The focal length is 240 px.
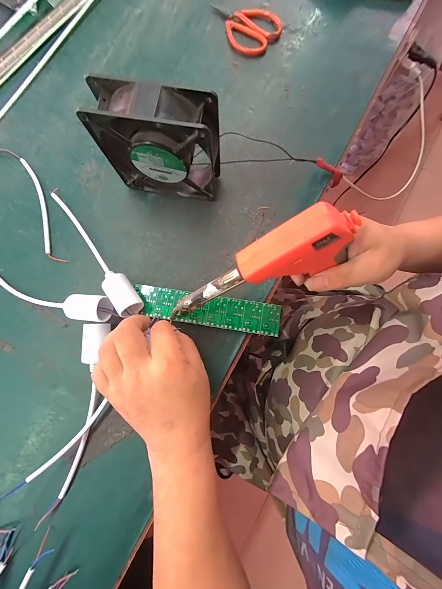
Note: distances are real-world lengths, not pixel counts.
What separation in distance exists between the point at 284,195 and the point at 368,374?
0.238 meters

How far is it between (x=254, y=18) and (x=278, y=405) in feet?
1.830

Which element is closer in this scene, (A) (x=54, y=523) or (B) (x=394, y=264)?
(B) (x=394, y=264)

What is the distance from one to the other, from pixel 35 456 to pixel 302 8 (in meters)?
0.714

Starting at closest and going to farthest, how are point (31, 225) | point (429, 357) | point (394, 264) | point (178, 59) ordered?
point (429, 357) → point (394, 264) → point (31, 225) → point (178, 59)

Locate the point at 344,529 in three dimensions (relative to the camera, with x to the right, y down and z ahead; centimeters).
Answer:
(8.0, 15.2, 16.0)

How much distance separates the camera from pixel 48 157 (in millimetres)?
335

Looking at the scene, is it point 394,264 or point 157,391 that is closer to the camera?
point 157,391

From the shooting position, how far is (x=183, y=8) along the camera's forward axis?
378 millimetres

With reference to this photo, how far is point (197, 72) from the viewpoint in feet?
1.170

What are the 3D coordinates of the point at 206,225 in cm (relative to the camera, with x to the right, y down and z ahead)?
(-1.8, -9.2, 31.8)

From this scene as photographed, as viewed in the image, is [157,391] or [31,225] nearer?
[157,391]

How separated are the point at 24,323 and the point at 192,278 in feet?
0.688

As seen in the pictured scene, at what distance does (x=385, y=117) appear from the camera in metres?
0.889

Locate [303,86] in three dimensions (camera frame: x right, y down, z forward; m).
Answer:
(0.118, -0.299, 0.347)

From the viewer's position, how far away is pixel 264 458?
37.5 cm

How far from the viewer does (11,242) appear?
314 millimetres

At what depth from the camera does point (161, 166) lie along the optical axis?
0.264 m

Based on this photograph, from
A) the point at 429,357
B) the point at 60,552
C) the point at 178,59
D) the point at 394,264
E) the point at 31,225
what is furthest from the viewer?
the point at 178,59

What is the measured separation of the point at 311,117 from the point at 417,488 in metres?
0.412

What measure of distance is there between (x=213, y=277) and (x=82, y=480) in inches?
10.44

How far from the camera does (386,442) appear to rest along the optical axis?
14.8 centimetres

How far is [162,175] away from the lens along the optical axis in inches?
11.07
